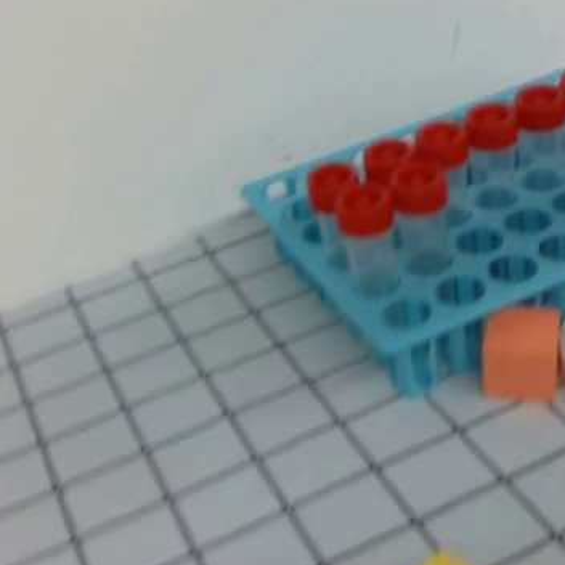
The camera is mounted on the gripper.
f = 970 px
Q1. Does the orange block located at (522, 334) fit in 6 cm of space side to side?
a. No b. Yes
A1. b

